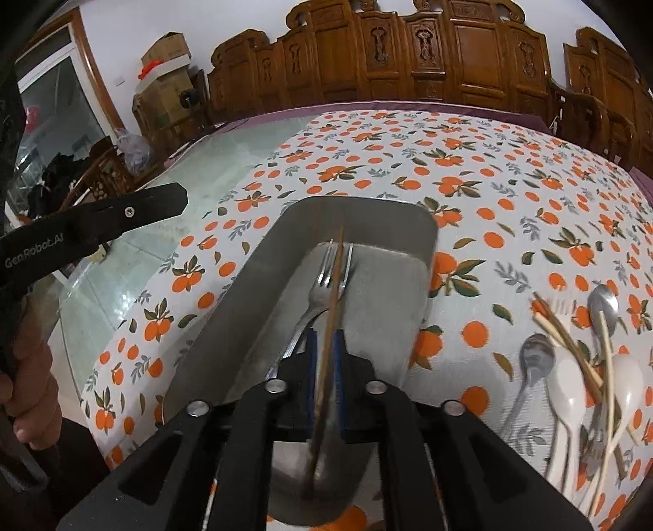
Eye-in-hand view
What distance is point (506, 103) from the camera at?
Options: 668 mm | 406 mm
668 mm
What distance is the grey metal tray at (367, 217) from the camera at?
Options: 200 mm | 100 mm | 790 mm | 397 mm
200 mm
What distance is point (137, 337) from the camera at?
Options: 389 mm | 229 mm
229 mm
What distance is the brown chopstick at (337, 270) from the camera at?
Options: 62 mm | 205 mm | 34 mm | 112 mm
205 mm
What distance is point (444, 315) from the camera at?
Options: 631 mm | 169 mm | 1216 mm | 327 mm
169 mm
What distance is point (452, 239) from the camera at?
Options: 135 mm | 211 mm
211 mm
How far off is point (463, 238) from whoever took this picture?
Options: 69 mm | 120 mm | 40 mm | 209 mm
209 mm
